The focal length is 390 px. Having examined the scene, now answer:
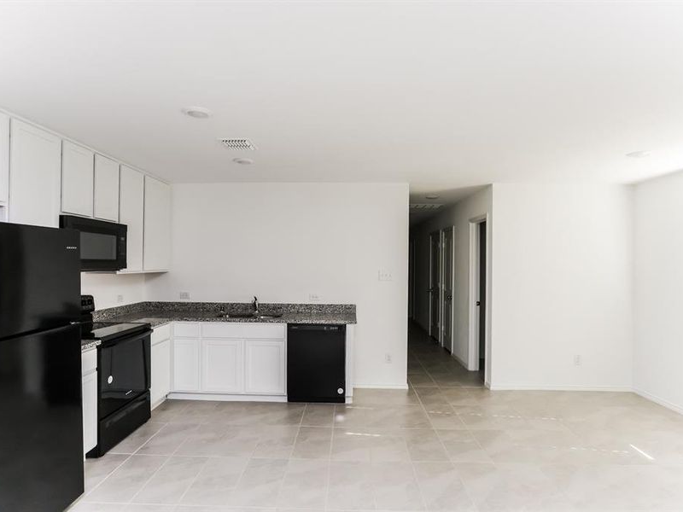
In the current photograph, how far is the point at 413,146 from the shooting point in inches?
124

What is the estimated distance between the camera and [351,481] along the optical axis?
2.65 metres

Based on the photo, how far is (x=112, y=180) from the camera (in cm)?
359

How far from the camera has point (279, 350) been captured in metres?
4.09

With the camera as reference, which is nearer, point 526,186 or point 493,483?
point 493,483

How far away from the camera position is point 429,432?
341 centimetres

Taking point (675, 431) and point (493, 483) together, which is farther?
point (675, 431)

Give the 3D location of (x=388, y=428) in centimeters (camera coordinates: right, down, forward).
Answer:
(41, 153, 348)

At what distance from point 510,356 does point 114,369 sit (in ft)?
13.3

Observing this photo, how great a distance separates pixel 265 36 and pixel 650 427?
14.5 ft

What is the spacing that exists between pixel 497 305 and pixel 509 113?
2724 millimetres

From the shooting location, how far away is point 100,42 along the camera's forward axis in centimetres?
167

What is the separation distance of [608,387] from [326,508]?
3.89 meters

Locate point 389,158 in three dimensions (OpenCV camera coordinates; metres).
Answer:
(0.43, -0.87, 3.53)

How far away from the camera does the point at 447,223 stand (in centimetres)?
666

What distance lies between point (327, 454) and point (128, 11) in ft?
9.71

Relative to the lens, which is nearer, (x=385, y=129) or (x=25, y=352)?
(x=25, y=352)

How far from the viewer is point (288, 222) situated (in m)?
4.72

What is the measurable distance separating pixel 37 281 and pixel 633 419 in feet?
16.1

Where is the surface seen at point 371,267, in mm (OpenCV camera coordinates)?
(361, 137, 4697)

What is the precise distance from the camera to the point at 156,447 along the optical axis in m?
3.09

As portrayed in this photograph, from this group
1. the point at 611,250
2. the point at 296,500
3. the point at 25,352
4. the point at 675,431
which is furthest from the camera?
the point at 611,250

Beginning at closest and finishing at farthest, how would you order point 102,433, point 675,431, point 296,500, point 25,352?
point 25,352, point 296,500, point 102,433, point 675,431
